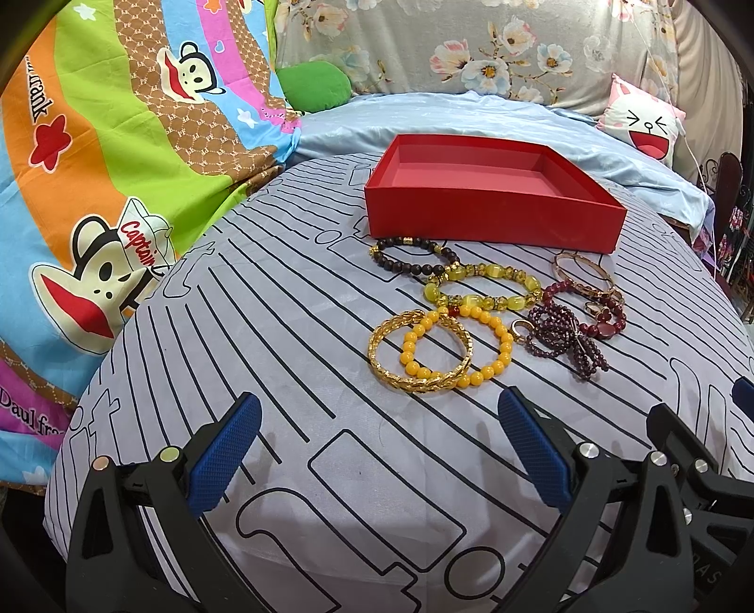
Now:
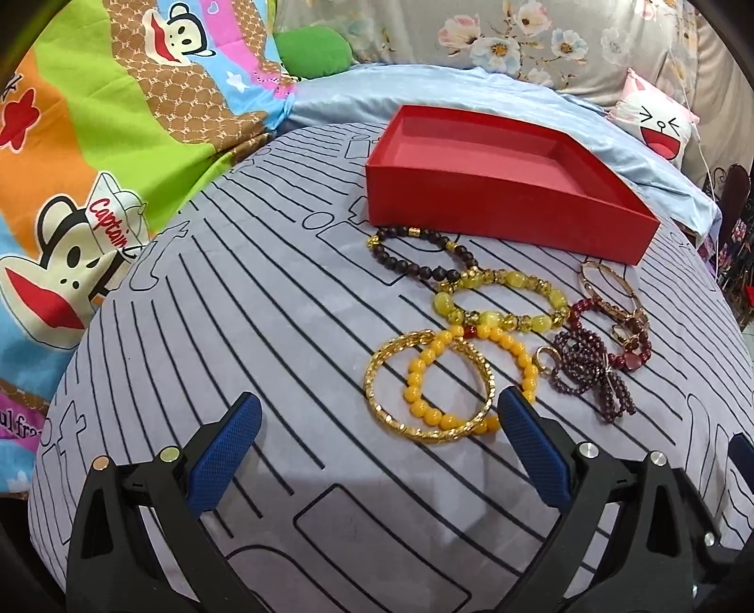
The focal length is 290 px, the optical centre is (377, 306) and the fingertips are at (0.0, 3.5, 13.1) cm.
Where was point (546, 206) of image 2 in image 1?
[524, 209]
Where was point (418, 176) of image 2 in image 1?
[411, 193]
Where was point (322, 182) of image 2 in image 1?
[330, 206]
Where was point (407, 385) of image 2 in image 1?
[402, 351]
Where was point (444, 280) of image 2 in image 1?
[431, 274]
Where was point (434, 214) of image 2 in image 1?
[425, 224]
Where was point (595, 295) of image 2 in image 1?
[568, 279]
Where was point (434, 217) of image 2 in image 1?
[425, 227]
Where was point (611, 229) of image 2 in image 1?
[584, 223]
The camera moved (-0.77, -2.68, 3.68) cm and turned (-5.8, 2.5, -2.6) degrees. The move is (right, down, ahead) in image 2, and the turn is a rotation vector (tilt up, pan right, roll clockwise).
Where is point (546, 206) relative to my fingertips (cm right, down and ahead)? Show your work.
Match in image 1: (524, 209)
Lens distortion: too large to triangulate
Depth ≈ 16.6 cm
Right of the camera ≈ 11.6 cm
Down from the camera ≈ -6.9 cm
Offset = (right, down, depth) - fingertips = (11.6, -6.9, 16.6) - (0.0, 3.5, 13.1) = (11.6, -10.4, 3.5) cm
Between the fingers? no
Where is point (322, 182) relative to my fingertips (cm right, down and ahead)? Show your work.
Match in image 1: (330, 206)
Lens distortion: too large to triangulate
Depth ≈ 26.9 cm
Right of the camera ≈ -5.5 cm
Down from the camera ≈ -12.4 cm
Offset = (right, down, depth) - fingertips = (-5.5, -12.4, 26.9) - (0.0, 3.5, 13.1) = (-5.5, -15.9, 13.8) cm
Between the fingers? no
